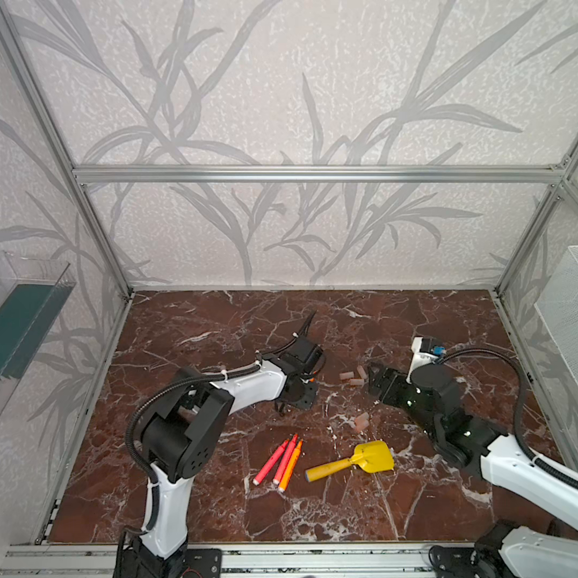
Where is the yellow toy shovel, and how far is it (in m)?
(374, 456), 0.898 m
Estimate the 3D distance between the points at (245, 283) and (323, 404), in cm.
49.2
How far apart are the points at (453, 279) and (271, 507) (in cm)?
88.3
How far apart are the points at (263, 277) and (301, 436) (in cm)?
53.7
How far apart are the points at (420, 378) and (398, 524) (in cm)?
37.1
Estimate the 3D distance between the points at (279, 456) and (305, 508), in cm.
12.2
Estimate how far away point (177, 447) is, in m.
0.519
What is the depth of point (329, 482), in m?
0.865
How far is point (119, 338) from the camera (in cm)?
112.7
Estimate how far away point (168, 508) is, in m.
0.579
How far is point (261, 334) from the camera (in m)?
1.130
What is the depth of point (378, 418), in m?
0.961
